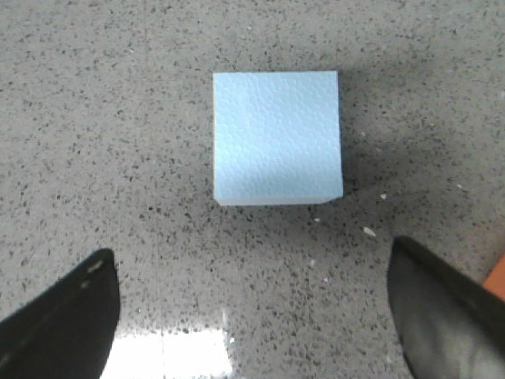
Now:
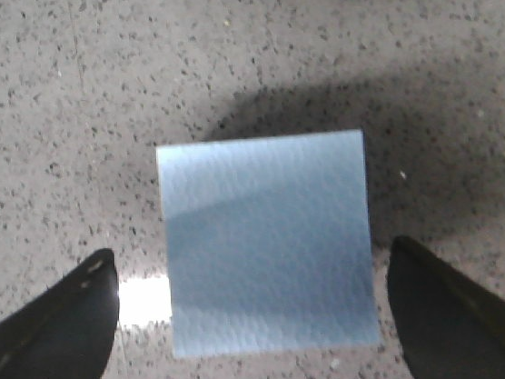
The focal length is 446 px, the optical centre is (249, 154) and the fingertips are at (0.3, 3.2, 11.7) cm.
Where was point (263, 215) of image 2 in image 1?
[275, 117]
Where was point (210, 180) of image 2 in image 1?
[244, 94]
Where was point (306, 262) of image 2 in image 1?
[300, 145]
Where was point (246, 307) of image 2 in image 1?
[261, 170]
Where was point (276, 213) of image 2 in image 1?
[283, 116]
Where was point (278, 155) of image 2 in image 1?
[286, 82]
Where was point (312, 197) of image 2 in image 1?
[305, 108]
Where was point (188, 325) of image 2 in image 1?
[225, 179]
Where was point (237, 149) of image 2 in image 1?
[262, 77]
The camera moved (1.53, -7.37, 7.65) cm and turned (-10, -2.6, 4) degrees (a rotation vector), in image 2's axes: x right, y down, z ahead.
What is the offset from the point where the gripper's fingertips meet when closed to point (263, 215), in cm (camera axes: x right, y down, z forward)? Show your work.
In image 1: (275, 117)
Lens distortion: small
Corrected for the turn = (275, 117) rotated by (10, 2.6, -4) degrees = (291, 34)
Shift in y = 34 − 215 = -181 px
Pixels from centre = 34 − 154 = -120 px
Depth = (focal length × move down − pixels from centre × move ahead) ÷ shift = (446 × (-7.37) − (-120) × 7.65) ÷ (-181) = (-3287.02 − (-918)) ÷ (-181) = -2369.02 ÷ (-181) = 13.1 cm
Right of the camera = (x − centre x) × depth ÷ focal length = (263 − 249) × 13.1 ÷ 446 = 0.4 cm
Down from the camera = (y − centre y) × depth ÷ focal length = (215 − 154) × 13.1 ÷ 446 = 1.8 cm
From the fingertips = (right, down, depth) − fingertips = (0.4, 1.8, 13.1) − (0.3, 3.2, 11.7) = (0.1, -1.4, 1.4) cm
Would closing now pinch that exact spot? no
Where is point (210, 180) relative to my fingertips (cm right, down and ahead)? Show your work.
In image 1: (244, 94)
Lens distortion: small
Corrected for the turn = (244, 94) rotated by (10, 2.6, -4) degrees = (257, 12)
Shift in y = 12 − 180 = -168 px
Pixels from centre = 12 − 154 = -142 px
Depth = (focal length × move down − pixels from centre × move ahead) ÷ shift = (446 × (-7.37) − (-142) × 7.65) ÷ (-168) = (-3287.02 − (-1086.3)) ÷ (-168) = -2200.72 ÷ (-168) = 13.1 cm
Right of the camera = (x − centre x) × depth ÷ focal length = (210 − 249) × 13.1 ÷ 446 = -1.1 cm
Down from the camera = (y − centre y) × depth ÷ focal length = (180 − 154) × 13.1 ÷ 446 = 0.8 cm
From the fingertips = (right, down, depth) − fingertips = (-1.1, 0.8, 13.1) − (0.3, 3.2, 11.7) = (-1.4, -2.4, 1.4) cm
Would closing now pinch that exact spot? no
